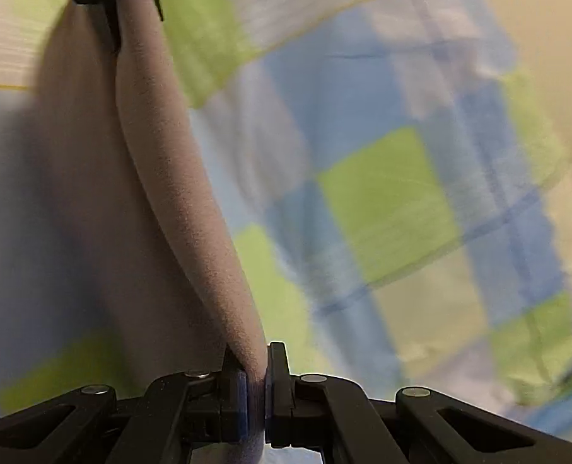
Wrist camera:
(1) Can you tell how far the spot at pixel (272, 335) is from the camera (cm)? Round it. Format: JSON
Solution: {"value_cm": 45}
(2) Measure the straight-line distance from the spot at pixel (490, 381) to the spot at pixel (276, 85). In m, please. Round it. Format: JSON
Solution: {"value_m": 0.53}
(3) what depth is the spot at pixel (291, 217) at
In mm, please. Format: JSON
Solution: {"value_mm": 607}
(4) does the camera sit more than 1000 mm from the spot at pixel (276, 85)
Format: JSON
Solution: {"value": false}
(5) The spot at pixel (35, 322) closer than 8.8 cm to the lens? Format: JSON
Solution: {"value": false}
